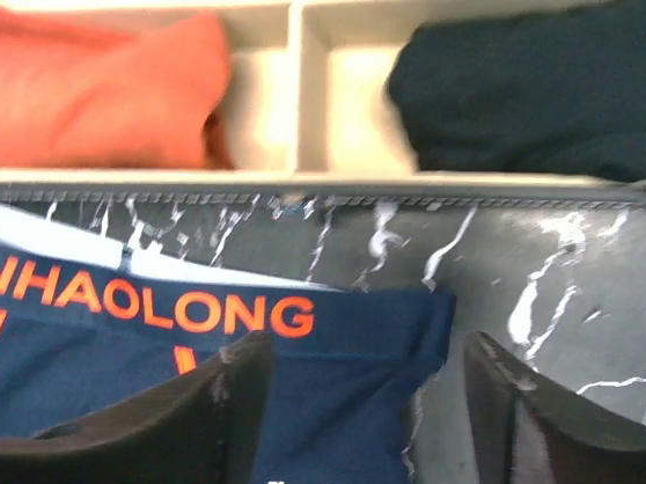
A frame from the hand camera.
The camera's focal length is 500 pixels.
On a slide of this picture viewed from its reverse side, which way from the underwear near (45, 335) is the waistband near (324, 323), left or right?
1: left 2: right
1
As the camera sees it, are both 'the gripper isn't right of the underwear near (45, 335)' and 'the underwear near (45, 335) isn't left of the gripper' true?
1: no 2: yes
1
Would the cloth near (49, 93) appear on the left or right if this photo were shown mirrored?
1: right 2: left
1
Suppose the arm on whichever side of the frame is closer handles the cloth near (49, 93). Is that the right-side arm?
1: no 2: yes
1
